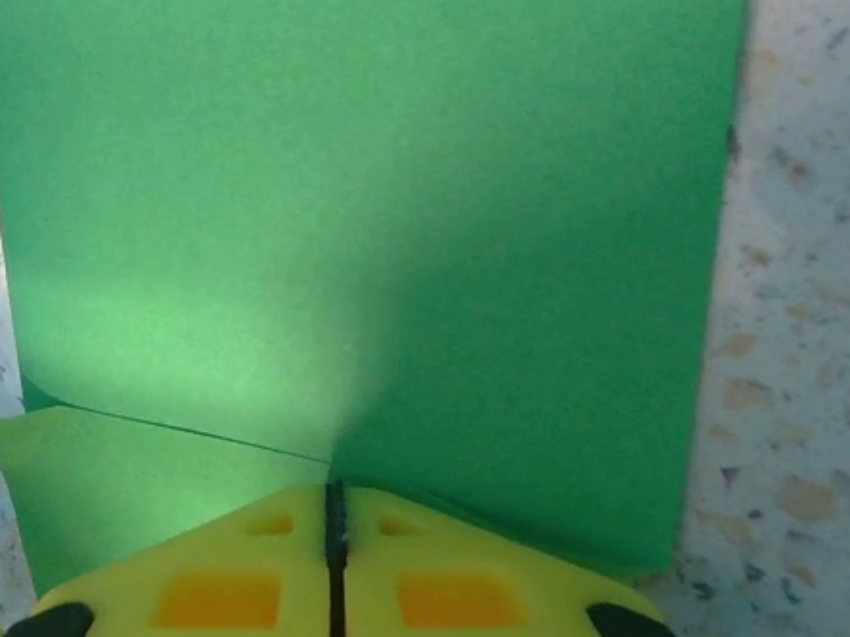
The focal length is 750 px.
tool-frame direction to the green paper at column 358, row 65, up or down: up
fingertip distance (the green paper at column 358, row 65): 5.5 centimetres
